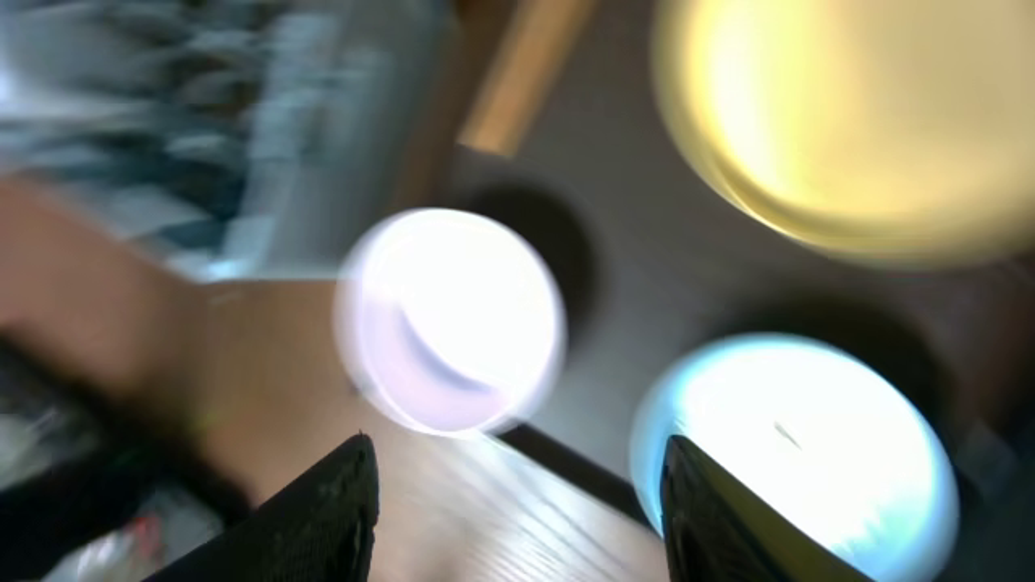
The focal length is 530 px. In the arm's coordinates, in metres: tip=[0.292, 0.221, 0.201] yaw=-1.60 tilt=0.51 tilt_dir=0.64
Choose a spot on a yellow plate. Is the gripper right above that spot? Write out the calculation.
Yellow plate: at (849, 104)
Spot straight below the gripper: (637, 340)
Offset right in the picture ≈ 0.098 m
Offset up in the picture ≈ 0.118 m
Picture right, in the arm's axes = (cos(yaw), sin(yaw)) = (cos(-1.60), sin(-1.60)) = (-0.029, -1.000)
Picture up, in the arm's axes = (-sin(yaw), cos(yaw)) = (1.000, -0.029)
Move = offset right × picture right + offset up × picture up = 0.098 × (-0.029, -1.000) + 0.118 × (1.000, -0.029) = (0.115, -0.101) m
Goal = tip + move = (0.292, 0.221) + (0.115, -0.101) = (0.407, 0.120) m
Length of the move = √(0.115² + (-0.101)²) = 0.153 m
Lined up (within 0.02 m)? 0.153 ≥ 0.02, so no
